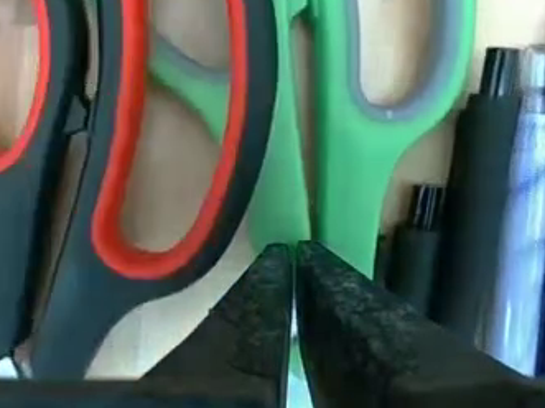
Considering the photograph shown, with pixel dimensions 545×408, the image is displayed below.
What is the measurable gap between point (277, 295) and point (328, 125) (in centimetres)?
3.8

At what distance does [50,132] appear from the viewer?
0.094 meters

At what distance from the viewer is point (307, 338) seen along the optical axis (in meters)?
0.093

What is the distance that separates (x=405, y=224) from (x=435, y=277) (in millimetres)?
12

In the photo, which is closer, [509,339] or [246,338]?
[246,338]

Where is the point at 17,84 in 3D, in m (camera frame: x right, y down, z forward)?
(-0.052, -0.024, 0.102)

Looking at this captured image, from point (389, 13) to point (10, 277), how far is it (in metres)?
0.092

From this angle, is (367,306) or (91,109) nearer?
(367,306)

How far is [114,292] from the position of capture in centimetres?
9.7

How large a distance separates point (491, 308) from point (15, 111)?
0.106m

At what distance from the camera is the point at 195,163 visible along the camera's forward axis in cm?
11.0

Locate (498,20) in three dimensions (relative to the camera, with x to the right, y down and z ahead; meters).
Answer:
(0.047, -0.039, 0.112)

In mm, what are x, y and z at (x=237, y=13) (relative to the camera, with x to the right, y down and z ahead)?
(-6, -32, 88)

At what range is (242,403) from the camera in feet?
0.114

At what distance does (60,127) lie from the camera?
0.310 ft

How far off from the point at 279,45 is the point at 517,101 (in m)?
0.050

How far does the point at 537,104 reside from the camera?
4.26 inches

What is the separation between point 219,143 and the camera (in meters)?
0.109

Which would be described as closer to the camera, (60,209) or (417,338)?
(417,338)

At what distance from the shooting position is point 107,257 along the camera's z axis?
9.6 centimetres

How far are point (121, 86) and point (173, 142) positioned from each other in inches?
0.81
